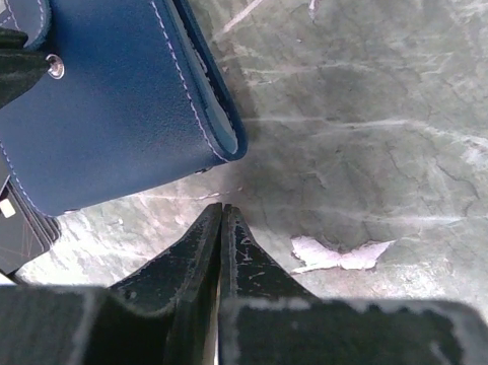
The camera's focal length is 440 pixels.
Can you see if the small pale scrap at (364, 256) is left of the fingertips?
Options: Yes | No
No
